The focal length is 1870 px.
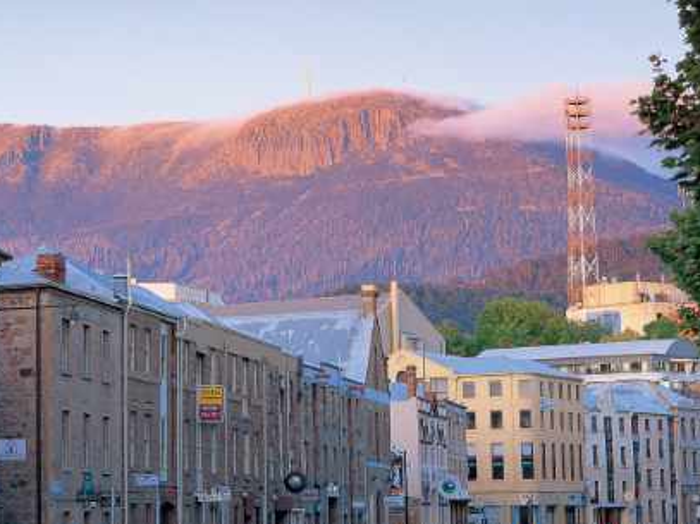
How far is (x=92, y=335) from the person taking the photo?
214 ft

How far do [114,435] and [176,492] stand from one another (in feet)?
18.9

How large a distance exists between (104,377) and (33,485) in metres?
6.48

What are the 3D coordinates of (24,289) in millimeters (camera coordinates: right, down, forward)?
(-10813, 916, 61851)

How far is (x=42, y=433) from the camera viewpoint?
6081cm

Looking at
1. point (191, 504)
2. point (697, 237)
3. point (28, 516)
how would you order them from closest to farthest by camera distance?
point (697, 237), point (28, 516), point (191, 504)

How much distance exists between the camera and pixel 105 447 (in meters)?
66.1

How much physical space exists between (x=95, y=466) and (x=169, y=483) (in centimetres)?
641

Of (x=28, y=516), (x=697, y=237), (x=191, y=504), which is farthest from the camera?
(x=191, y=504)

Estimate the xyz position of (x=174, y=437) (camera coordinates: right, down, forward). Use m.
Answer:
(-6.75, 6.75, 71.68)

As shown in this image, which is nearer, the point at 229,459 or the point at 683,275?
the point at 683,275

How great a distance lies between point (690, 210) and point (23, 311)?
93.1 feet

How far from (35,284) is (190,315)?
609 inches

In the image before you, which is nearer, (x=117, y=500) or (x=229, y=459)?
(x=117, y=500)

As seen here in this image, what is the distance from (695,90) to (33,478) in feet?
123

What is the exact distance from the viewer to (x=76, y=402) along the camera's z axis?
63373 mm

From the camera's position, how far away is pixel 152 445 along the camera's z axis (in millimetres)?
69848

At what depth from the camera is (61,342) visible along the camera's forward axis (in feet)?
204

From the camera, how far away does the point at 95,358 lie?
6542 centimetres

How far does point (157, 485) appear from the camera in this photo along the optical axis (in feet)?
225

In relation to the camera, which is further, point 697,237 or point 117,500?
point 117,500

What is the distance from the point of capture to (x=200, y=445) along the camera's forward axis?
74.7 metres

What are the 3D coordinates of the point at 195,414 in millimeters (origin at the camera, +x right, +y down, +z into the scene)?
(-6154, 6088, 74144)
